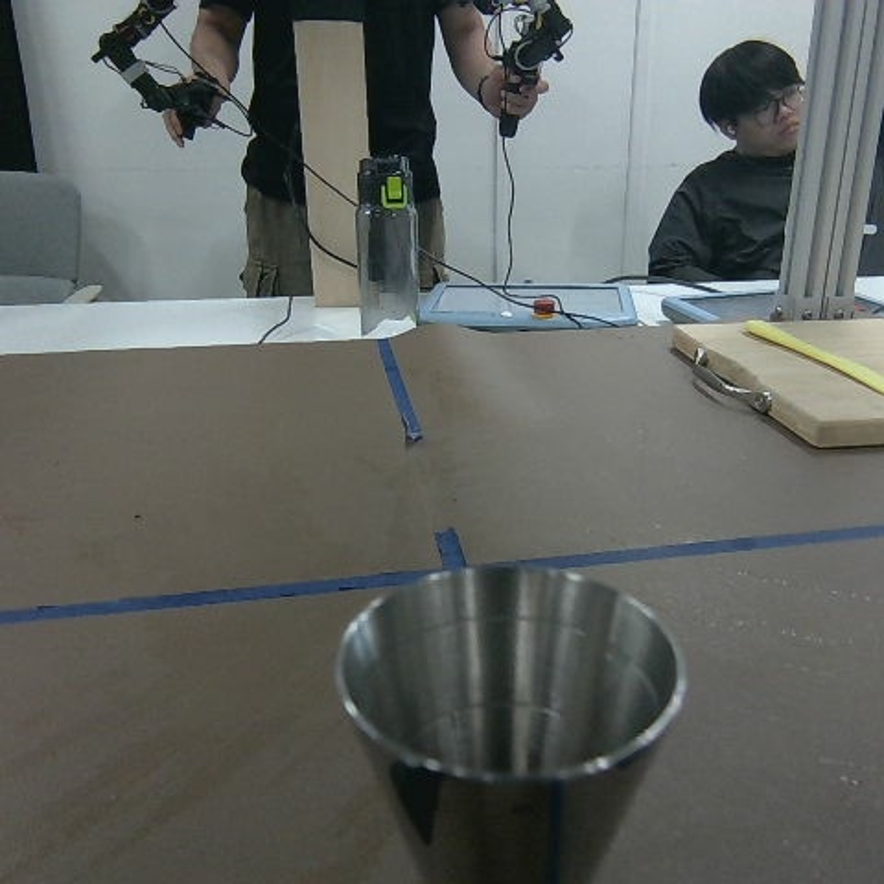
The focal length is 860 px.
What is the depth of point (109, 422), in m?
0.54
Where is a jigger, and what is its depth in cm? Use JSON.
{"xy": [512, 708], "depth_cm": 14.2}
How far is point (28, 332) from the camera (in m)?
1.16
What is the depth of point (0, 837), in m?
0.23
